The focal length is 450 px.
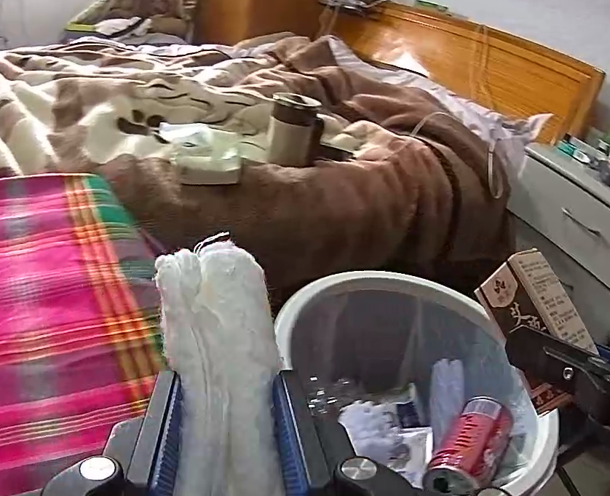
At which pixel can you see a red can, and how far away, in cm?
(466, 442), 29.2 cm

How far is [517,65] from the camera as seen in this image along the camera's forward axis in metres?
1.267

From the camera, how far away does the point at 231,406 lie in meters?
0.108

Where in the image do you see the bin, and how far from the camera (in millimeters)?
(544, 427), 292 millimeters

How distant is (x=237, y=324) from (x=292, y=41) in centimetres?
178.3

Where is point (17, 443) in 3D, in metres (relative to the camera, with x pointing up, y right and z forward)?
(-0.106, -0.151, 0.188)

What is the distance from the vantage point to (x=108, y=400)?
0.763ft

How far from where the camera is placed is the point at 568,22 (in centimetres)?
117.2

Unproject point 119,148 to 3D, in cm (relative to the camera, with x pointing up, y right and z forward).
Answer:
(16.6, -29.7, 67.5)

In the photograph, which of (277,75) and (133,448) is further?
(277,75)

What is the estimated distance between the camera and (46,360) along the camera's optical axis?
242 mm

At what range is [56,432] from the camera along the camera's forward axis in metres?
0.203

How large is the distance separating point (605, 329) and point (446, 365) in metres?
0.654

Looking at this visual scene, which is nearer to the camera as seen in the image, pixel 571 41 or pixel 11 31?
pixel 571 41

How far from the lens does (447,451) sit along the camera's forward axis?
0.950 feet

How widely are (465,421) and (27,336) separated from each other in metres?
0.326

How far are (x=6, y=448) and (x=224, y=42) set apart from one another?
231.8 cm

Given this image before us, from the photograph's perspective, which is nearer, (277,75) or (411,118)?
(411,118)

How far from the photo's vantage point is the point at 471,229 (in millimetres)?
949

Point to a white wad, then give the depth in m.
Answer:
(222, 413), 0.106 m
